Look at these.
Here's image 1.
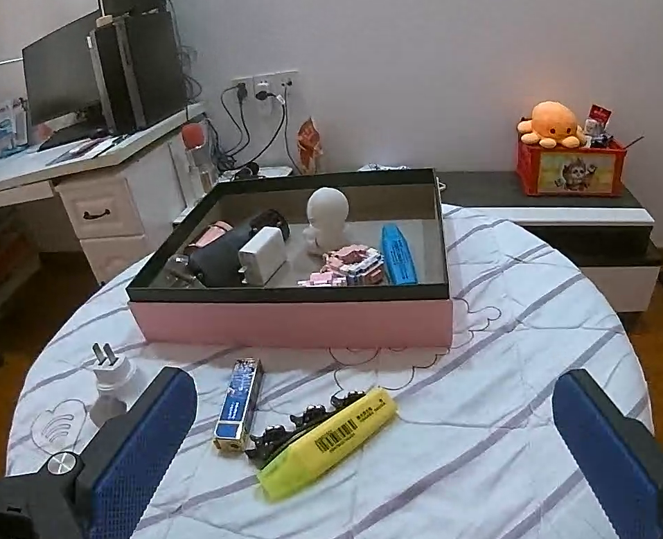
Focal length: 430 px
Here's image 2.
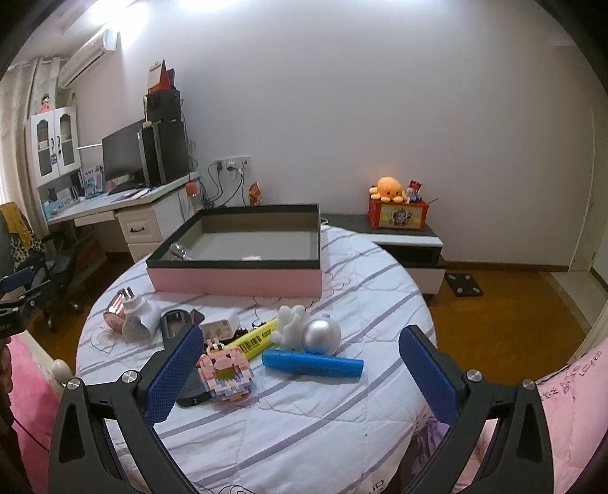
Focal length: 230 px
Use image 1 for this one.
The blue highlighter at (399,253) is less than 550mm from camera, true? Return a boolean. True
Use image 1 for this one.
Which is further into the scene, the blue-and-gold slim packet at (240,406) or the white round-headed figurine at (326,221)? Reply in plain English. Comparing how far the blue-and-gold slim packet at (240,406) and the white round-headed figurine at (326,221) are from the camera, the farther is the white round-headed figurine.
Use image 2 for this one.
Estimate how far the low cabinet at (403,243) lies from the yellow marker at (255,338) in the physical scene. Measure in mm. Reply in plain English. Measured in 3D, the distance from the yellow marker at (255,338) to the low cabinet at (403,243) is 1051mm.
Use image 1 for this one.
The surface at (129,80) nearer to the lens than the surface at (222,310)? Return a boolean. False
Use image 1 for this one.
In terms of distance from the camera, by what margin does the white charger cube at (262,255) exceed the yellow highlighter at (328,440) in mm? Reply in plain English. Along the optical axis, the white charger cube at (262,255) is offset behind the yellow highlighter at (328,440) by 165mm.
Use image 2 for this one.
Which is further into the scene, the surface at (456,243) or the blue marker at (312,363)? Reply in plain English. Measured from the camera, the farther of the surface at (456,243) and the blue marker at (312,363) is the surface at (456,243).
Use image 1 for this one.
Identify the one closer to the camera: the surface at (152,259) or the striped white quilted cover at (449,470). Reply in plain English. Between the surface at (152,259) and the striped white quilted cover at (449,470), the lens is nearest to the striped white quilted cover at (449,470).
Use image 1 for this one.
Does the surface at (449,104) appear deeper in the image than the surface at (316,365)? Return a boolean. True
